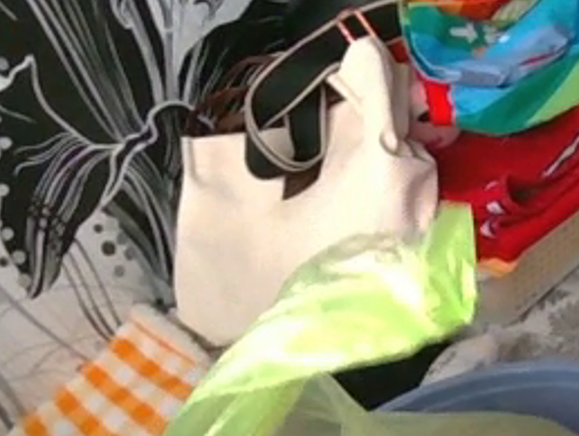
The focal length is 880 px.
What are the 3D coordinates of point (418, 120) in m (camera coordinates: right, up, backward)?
(0.118, 0.087, -0.803)

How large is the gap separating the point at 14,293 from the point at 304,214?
279 mm

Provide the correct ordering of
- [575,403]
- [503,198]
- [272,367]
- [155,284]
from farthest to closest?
[155,284], [503,198], [575,403], [272,367]

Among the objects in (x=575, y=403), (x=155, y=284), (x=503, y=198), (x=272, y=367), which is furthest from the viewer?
(x=155, y=284)

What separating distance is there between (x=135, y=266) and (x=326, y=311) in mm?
727

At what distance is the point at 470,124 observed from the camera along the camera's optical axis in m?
0.76

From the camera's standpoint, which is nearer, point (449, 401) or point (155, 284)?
point (449, 401)

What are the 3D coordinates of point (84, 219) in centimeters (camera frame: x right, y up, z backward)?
(-19.3, -0.4, -87.0)

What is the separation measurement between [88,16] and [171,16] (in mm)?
85

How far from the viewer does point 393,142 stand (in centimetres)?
71.7

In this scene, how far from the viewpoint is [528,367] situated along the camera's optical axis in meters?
0.38

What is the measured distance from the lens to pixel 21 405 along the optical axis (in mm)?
867

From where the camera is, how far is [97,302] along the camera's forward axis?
89.9 cm

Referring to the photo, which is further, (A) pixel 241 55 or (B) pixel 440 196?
(A) pixel 241 55

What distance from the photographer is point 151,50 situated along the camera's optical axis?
2.880ft

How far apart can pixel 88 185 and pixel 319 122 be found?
0.23 metres

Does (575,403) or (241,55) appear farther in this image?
(241,55)

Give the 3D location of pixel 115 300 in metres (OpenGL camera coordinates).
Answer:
(-0.175, -0.085, -0.911)

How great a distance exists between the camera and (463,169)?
30.90 inches

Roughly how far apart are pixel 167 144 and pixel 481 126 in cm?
32.3

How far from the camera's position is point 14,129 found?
810 mm

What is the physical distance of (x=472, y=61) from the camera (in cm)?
76.9

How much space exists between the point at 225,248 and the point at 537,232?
30.8 cm
